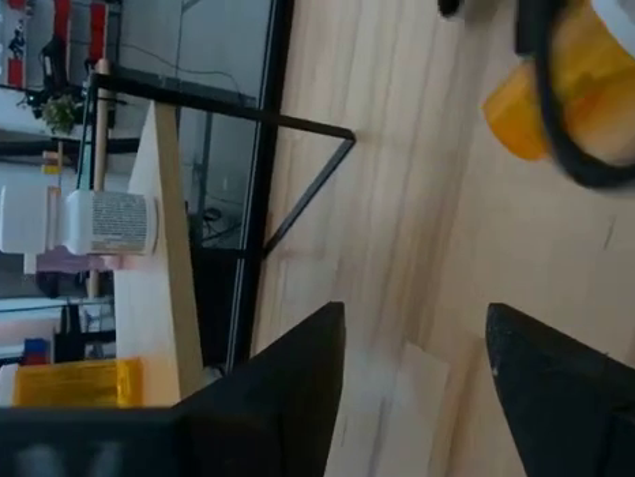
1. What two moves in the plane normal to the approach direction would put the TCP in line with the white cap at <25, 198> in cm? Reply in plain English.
Needs 18.2 cm to the left and 0.7 cm up to point at the white cap at <25, 198>.
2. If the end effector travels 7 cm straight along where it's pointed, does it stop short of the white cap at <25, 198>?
yes
